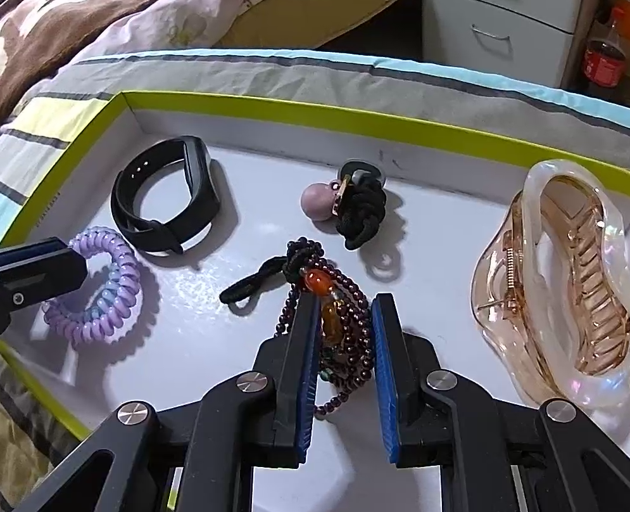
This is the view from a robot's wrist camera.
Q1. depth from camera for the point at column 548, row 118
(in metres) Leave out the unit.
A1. 0.170

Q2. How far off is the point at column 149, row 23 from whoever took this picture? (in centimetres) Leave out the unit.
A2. 45.5

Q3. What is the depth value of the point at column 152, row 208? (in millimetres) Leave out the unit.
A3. 183

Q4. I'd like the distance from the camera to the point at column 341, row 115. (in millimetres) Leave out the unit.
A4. 153

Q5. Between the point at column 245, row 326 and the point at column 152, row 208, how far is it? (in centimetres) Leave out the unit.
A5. 8.3

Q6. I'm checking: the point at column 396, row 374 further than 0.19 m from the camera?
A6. No.

